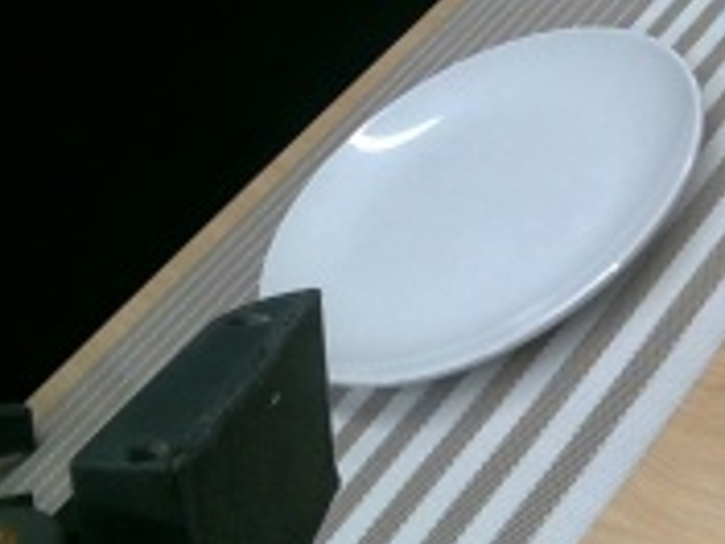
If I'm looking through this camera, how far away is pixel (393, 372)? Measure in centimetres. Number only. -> 32.1
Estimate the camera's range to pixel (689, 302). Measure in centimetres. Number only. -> 28.0
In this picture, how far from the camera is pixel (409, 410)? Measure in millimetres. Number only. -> 324
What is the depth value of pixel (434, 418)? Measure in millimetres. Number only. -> 314
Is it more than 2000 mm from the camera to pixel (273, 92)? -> no
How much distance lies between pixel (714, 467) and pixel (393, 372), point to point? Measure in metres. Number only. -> 0.123
